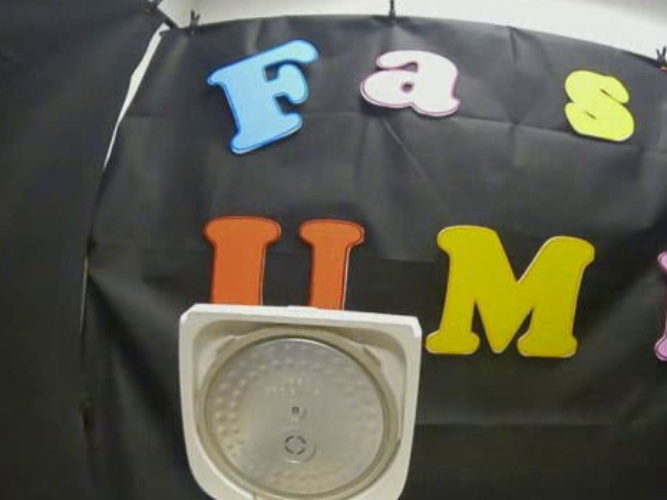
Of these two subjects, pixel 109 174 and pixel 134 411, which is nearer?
pixel 134 411

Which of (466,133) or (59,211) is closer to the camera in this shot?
(59,211)

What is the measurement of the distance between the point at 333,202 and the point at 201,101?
43.8 cm

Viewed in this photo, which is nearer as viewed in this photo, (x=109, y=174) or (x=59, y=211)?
(x=59, y=211)

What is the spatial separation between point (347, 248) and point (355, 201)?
109mm

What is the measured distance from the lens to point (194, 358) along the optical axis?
0.40 m

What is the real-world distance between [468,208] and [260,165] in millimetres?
431

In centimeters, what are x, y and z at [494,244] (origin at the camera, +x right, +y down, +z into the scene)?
(31.1, -2.1, 86.1)

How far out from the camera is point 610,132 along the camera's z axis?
885 millimetres

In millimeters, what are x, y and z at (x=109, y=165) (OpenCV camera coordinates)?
(-509, -243, 951)

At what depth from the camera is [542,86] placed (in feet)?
3.04

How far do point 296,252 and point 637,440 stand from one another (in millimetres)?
844

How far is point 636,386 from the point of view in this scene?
0.77 meters

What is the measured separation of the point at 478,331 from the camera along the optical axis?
33.10 inches

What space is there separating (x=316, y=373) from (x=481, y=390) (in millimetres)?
551

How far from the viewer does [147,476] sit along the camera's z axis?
78.2 centimetres

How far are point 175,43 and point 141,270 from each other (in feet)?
2.24

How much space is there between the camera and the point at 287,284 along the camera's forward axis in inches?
34.51

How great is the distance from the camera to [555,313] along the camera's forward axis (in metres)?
0.83

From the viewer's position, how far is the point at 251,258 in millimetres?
890

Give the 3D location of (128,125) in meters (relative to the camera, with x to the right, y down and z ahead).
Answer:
(-0.485, -0.356, 0.980)
